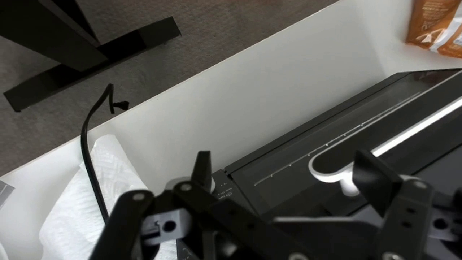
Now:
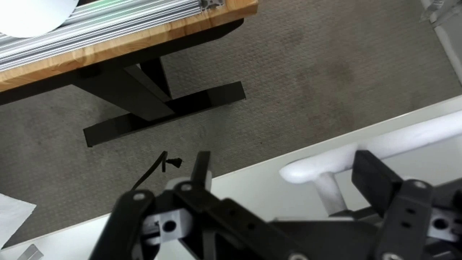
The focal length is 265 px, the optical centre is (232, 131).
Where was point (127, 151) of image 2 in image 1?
[64, 111]
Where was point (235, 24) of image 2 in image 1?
out of view
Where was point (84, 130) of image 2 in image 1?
[5, 94]
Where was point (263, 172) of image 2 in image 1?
[212, 78]
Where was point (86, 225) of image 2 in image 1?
[50, 155]
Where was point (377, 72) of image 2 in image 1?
out of view
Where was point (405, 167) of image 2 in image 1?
[328, 55]
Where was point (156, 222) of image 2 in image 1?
on the gripper
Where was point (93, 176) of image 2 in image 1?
[32, 143]
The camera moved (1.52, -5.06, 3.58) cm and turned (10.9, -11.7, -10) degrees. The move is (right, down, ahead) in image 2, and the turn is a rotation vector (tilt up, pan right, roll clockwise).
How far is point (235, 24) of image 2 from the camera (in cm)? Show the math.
Same point in image 1: out of view, so can't triangulate
Estimated depth ≈ 44.7 cm
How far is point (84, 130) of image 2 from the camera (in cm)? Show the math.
Same point in image 1: (5, 94)
Lens distortion: small
With the camera's turn undone = (5, 94) rotated by (-10.9, 11.7, 10) degrees = (93, 117)
Shift in y = 117 - 130 = -13 px
Pixels from centre = 117 - 131 = -14 px
Depth = (focal length * move down - pixels from centre * move ahead) / shift = (265 * (-5.06) - (-14) * 3.58) / (-13) = (-1340.9 - (-50.12)) / (-13) = -1290.78 / (-13) = 99.3 cm
